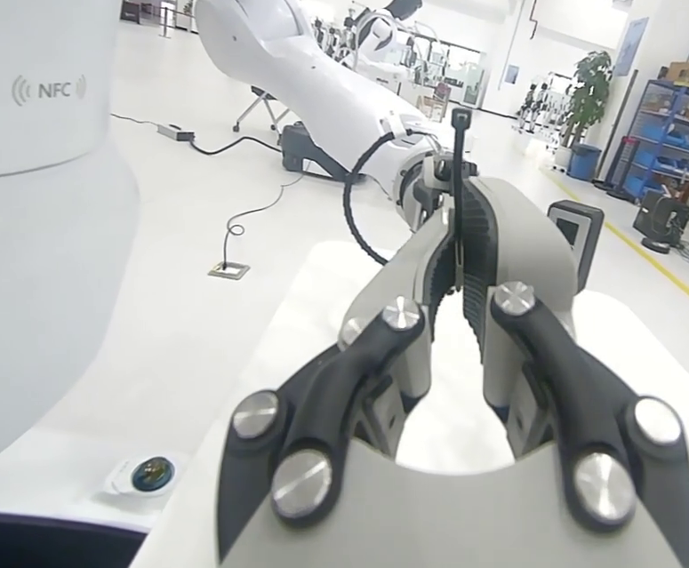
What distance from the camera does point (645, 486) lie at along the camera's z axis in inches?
2.21

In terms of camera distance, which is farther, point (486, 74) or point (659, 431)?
point (486, 74)

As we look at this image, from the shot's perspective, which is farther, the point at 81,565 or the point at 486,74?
the point at 486,74

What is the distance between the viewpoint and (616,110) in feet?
12.73

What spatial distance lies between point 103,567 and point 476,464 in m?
0.52

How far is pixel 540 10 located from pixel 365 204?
5464 mm

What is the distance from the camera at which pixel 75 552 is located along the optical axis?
2.190 ft

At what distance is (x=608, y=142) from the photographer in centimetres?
408.1

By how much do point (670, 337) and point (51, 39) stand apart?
2447mm

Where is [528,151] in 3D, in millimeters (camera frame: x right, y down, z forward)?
(2663, -1911, 5129)

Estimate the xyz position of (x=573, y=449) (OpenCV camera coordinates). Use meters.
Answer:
(0.036, 0.026, 0.060)

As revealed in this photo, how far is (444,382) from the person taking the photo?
0.46m

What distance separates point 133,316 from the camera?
1602mm

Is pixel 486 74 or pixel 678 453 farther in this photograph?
pixel 486 74

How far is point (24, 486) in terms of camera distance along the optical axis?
28.62 inches

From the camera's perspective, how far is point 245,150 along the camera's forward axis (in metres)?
3.28

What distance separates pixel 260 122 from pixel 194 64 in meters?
2.40
